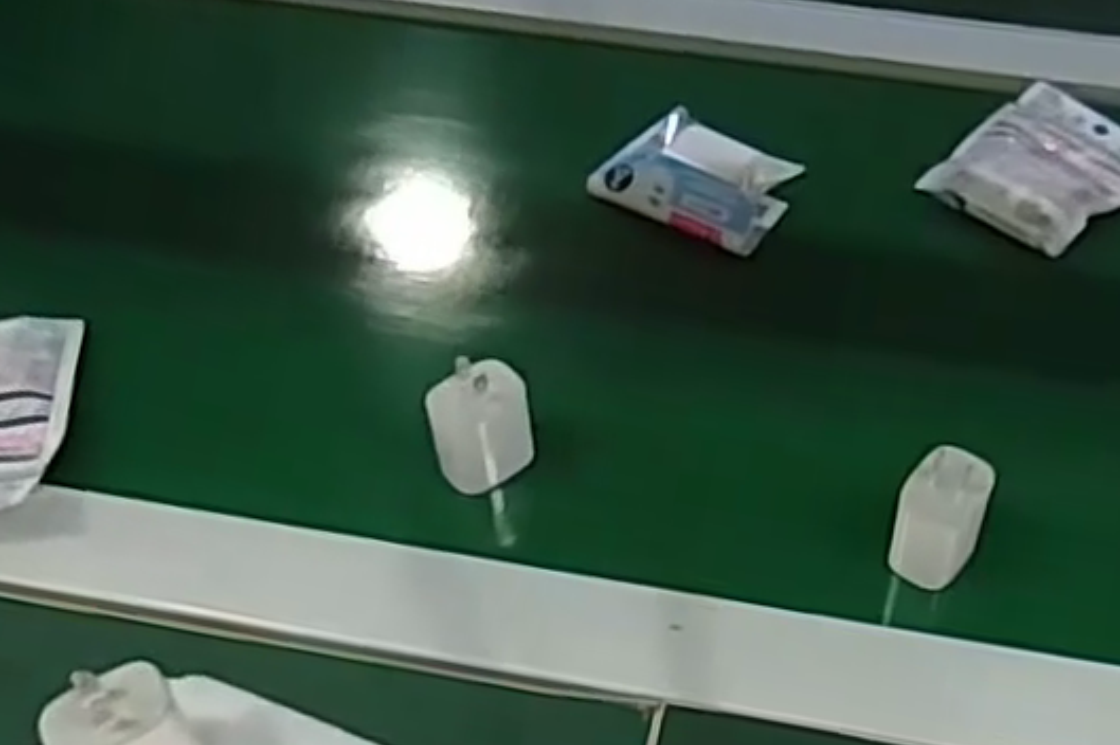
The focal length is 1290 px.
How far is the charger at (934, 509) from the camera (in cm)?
54.5
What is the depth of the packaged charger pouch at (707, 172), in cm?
70.8
